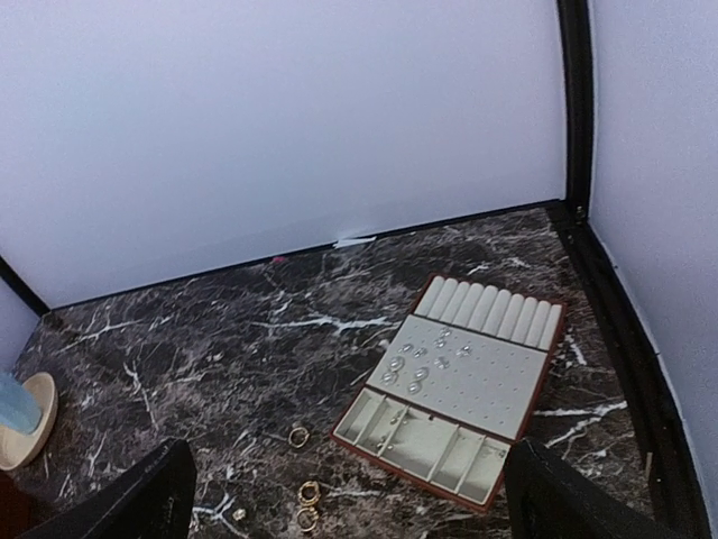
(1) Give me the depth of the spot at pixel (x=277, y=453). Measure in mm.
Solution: 352
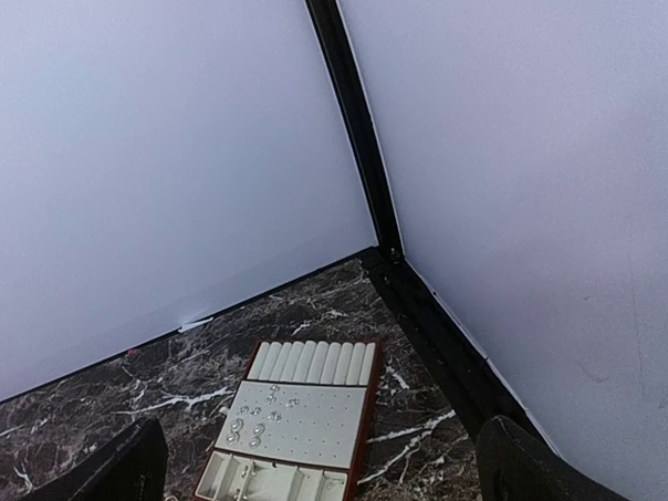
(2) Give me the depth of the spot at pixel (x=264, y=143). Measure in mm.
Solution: 485
